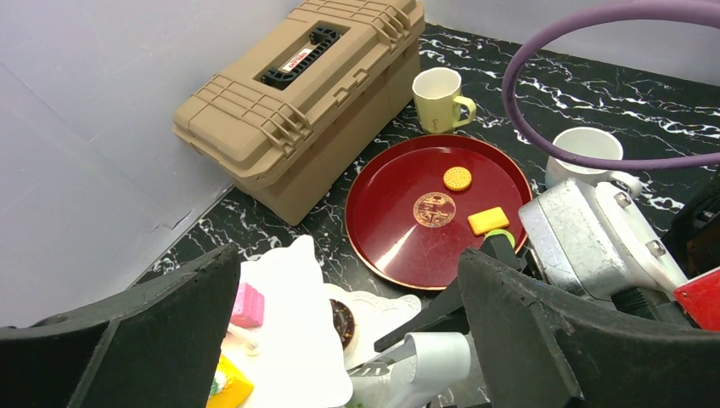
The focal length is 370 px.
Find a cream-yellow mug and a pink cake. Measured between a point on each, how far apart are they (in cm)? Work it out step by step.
Cream-yellow mug: at (438, 98), depth ≈ 61.2 cm
Pink cake: at (248, 309), depth ≈ 29.6 cm
Difference across the image ≈ 34.9 cm
Depth difference = 61.2 − 29.6 = 31.6 cm
Distance = √(difference across the image² + depth difference²) = √(34.9² + 31.6²) = 47.1 cm
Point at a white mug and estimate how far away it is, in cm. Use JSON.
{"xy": [588, 142], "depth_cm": 53.1}
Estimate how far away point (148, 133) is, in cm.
64.5
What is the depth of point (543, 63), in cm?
75.0
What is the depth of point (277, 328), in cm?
30.7
